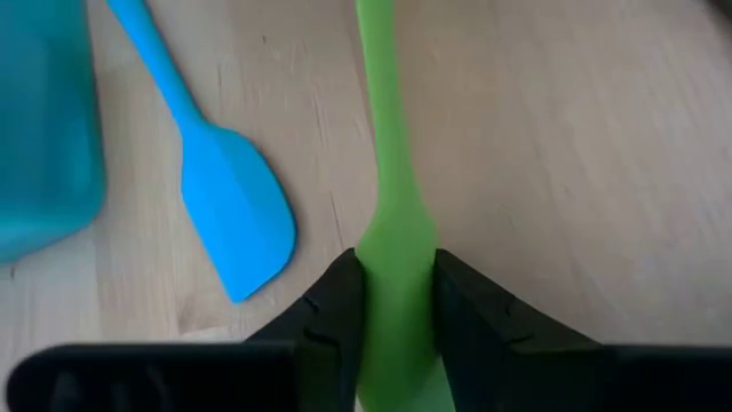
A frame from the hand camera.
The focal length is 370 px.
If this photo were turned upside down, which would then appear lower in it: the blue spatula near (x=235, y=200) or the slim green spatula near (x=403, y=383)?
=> the blue spatula
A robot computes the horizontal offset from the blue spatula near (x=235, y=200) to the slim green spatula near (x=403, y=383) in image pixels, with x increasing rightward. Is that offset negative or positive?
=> positive
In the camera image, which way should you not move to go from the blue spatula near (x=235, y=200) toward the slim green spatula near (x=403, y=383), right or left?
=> left
